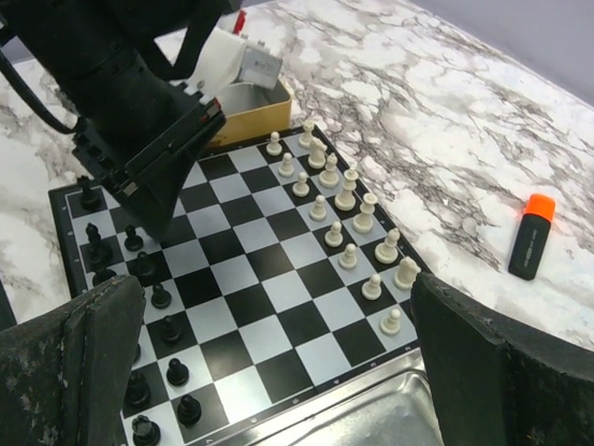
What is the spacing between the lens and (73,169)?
1.544 feet

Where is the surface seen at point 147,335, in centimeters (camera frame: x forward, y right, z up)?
(34.6, -11.2, -8.4)

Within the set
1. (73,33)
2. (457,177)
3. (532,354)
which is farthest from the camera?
(457,177)

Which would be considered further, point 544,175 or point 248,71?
point 544,175

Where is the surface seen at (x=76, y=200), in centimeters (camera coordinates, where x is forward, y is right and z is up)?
(42.5, -20.3, 2.1)

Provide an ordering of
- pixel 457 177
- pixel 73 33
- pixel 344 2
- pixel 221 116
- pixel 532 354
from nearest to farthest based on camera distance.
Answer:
pixel 532 354
pixel 73 33
pixel 221 116
pixel 457 177
pixel 344 2

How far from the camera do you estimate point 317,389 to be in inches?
13.04

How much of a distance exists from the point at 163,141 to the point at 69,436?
0.779 ft

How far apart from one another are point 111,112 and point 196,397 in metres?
0.197

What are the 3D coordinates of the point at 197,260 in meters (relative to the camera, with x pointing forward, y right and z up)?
(0.392, -0.084, -0.032)

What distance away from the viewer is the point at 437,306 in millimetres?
123

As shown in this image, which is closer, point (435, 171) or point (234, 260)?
point (234, 260)

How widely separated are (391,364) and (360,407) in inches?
1.54

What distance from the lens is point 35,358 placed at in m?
0.087

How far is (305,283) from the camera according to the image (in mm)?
387

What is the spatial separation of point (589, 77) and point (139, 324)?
69.8cm

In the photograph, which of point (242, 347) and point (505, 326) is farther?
point (242, 347)

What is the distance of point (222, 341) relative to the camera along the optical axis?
349 mm

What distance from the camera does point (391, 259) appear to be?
1.327ft

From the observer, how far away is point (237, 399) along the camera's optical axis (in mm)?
322

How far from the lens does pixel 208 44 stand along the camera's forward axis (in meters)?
0.333

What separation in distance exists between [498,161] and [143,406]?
447 mm

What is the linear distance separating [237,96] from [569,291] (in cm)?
39.8
